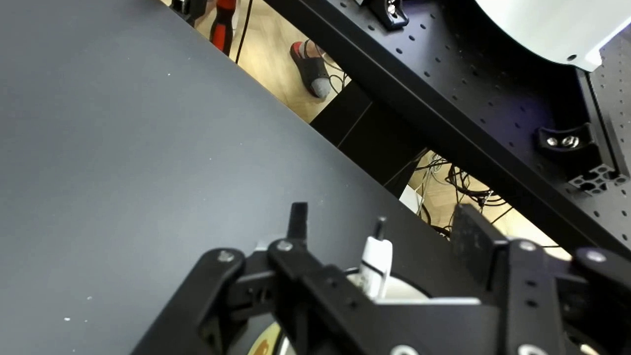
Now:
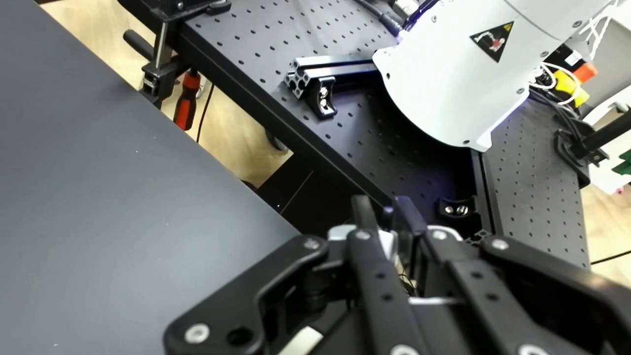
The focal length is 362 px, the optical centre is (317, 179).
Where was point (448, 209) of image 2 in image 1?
[550, 141]
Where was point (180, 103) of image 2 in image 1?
[215, 29]
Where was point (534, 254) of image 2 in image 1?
on the gripper
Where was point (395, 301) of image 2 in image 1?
on the gripper
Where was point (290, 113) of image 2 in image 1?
[351, 22]
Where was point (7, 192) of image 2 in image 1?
[20, 119]
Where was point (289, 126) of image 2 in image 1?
[348, 39]
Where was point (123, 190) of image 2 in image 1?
[155, 119]
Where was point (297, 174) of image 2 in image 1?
[348, 111]
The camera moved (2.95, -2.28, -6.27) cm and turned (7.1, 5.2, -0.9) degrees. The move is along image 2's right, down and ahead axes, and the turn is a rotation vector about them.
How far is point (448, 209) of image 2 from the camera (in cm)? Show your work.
In image 1: (550, 141)
Lens distortion: small
With the camera's turn undone = (550, 141) rotated by (-7.1, -5.2, 0.9) degrees = (505, 190)
Parallax in x = 505 - 448 = 57 px
Pixels from centre = 505 - 317 = 188 px
Depth = (focal length · move right - pixels from centre · move ahead) / parallax = (362 · 2.95 - 188 · (-6.27)) / 57 = (1067.9 - (-1178.76)) / 57 = 2246.66 / 57 = 39.4 cm
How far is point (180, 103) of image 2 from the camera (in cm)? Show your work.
In image 1: (215, 29)
Lens distortion: small
With the camera's turn undone = (215, 29) rotated by (-7.1, -5.2, 0.9) degrees = (186, 74)
Parallax in y = 74 - 103 = -29 px
Pixels from centre = 74 - 179 = -105 px
Depth = (focal length · move down - pixels from centre · move ahead) / parallax = (362 · (-2.28) - (-105) · (-6.27)) / (-29) = (-825.36 - 658.35) / (-29) = -1483.71 / (-29) = 51.2 cm
